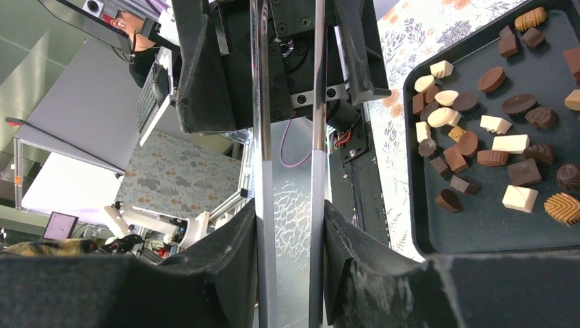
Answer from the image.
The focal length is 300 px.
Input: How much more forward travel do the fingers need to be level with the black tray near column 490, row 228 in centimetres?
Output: 9.2 cm.
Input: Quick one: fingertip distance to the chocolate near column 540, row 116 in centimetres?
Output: 36.2 cm.
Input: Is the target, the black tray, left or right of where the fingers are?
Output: Right.
